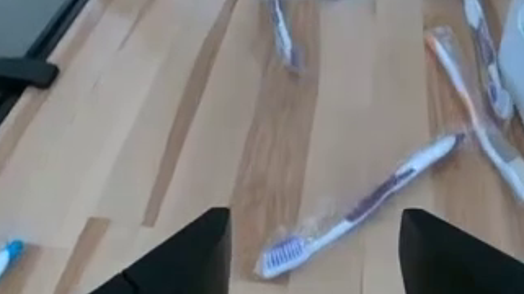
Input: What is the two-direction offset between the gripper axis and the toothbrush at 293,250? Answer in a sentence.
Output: Shift 0.5 cm right and 12.4 cm down.
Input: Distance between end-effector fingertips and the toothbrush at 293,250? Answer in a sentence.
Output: I'd put it at 22.4 cm.
